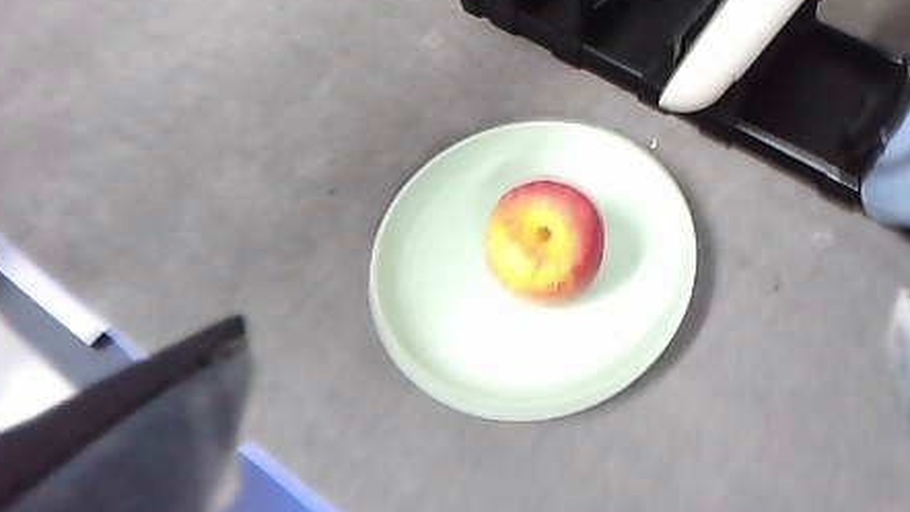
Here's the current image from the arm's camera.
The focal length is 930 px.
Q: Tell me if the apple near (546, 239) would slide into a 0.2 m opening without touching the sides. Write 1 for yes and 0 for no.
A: 1
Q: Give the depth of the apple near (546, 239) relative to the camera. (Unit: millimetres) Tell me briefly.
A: Along the camera's viewing axis, the apple near (546, 239) is 528 mm out.
